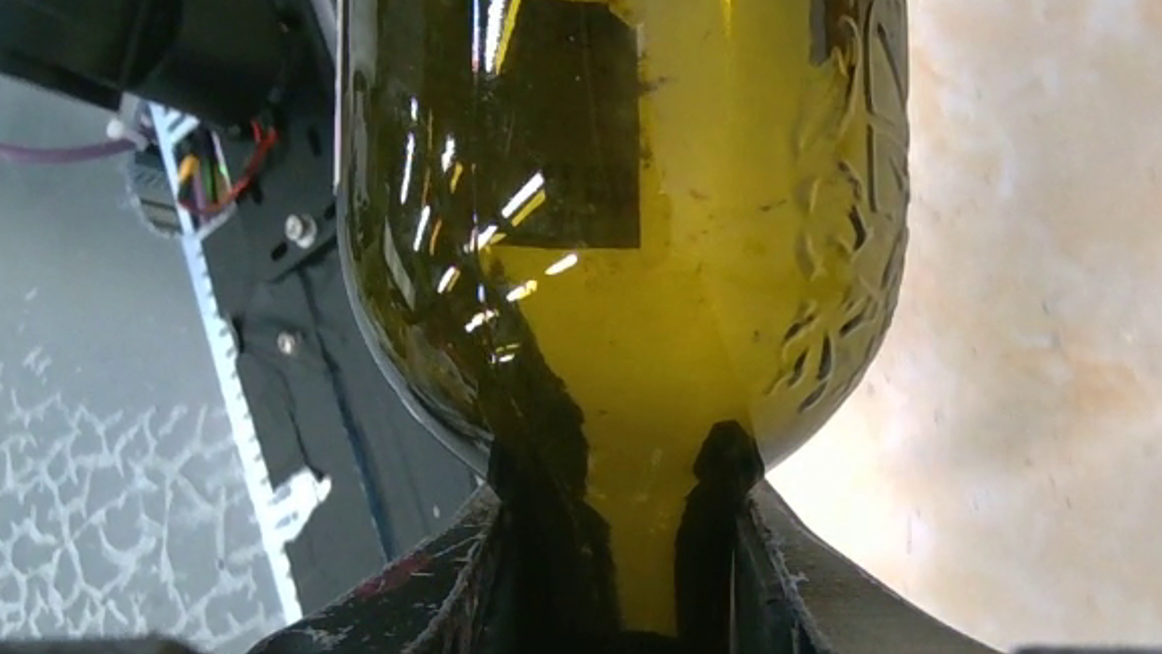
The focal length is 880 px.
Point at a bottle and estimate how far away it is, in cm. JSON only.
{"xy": [624, 37], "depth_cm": 9.3}
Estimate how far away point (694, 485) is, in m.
0.10
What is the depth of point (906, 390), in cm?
27.1
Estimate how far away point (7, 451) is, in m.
0.48
